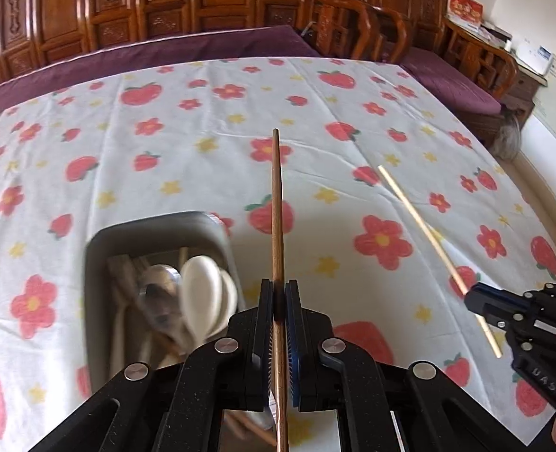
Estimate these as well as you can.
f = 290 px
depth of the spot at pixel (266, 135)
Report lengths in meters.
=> 0.392 m
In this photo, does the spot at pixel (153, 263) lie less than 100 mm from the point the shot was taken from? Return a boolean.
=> false
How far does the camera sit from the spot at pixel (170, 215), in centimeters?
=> 23.5 cm
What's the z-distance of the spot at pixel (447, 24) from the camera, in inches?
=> 41.7 in
